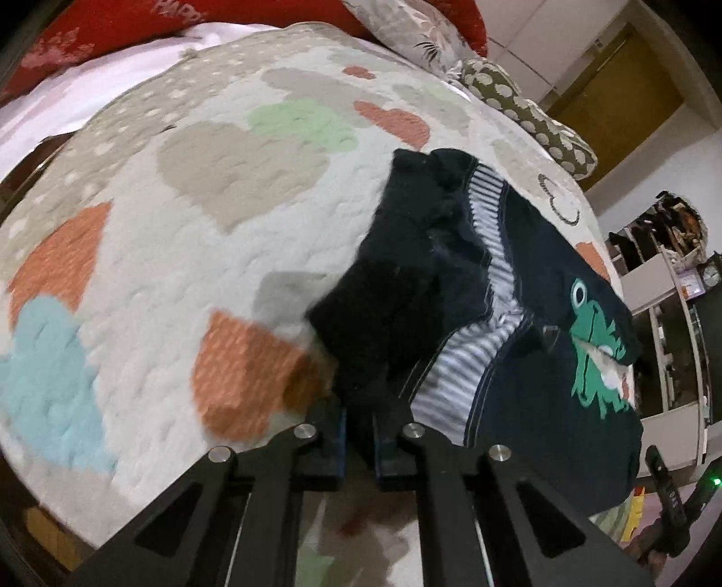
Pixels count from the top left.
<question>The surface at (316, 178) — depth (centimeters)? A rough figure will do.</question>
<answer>around 17 cm</answer>
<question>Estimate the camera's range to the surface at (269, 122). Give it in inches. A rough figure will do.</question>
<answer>around 7 in</answer>
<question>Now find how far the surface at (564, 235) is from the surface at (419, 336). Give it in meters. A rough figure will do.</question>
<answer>around 0.33 m</answer>
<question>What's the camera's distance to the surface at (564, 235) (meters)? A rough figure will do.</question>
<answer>around 0.30 m</answer>
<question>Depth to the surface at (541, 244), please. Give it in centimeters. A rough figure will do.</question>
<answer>around 23 cm</answer>
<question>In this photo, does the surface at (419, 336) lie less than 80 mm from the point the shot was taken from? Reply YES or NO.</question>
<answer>NO</answer>
